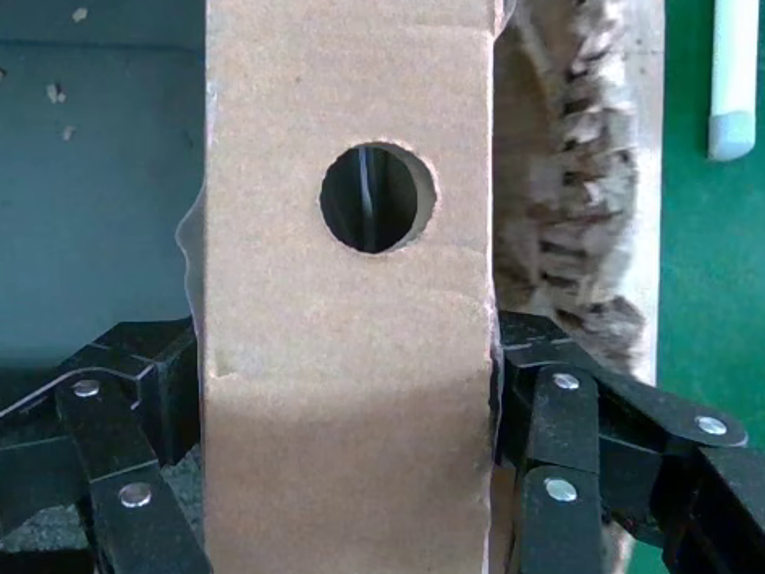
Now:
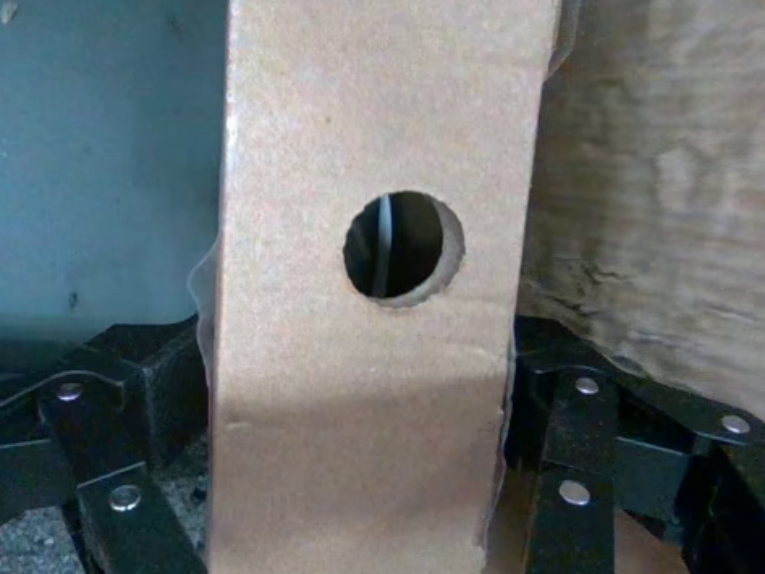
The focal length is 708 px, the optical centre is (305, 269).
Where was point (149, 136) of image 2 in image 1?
[171, 215]
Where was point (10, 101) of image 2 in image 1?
[70, 194]
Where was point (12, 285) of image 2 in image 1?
[71, 329]
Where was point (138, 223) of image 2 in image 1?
[164, 279]
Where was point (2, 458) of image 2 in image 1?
on the gripper
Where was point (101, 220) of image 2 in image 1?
[136, 278]
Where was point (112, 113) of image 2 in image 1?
[143, 200]
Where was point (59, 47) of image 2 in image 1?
[104, 154]
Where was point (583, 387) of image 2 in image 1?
on the gripper
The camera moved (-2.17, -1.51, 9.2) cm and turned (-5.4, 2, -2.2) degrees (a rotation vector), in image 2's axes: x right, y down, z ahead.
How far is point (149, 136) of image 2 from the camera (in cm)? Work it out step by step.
Same point in image 1: (171, 215)
Lens distortion: small
Corrected for the turn = (171, 215) rotated by (5.4, -2, 2.2) degrees = (147, 141)
Shift in y = 141 − 136 = 5 px, too small to triangulate
Depth by eye ≈ 27.6 cm
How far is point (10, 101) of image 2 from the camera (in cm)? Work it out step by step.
Same point in image 1: (70, 194)
Lens distortion: small
Corrected for the turn = (70, 194) rotated by (5.4, -2, 2.2) degrees = (43, 115)
Shift in x = 43 − 10 = 33 px
Pixels from centre = 43 − 305 = -262 px
Depth = (focal length × move right − pixels from centre × move ahead) ÷ shift = (708 × (-2.17) − (-262) × 9.2) ÷ 33 = (-1536.36 − (-2410.4)) ÷ 33 = 874.04 ÷ 33 = 26.5 cm
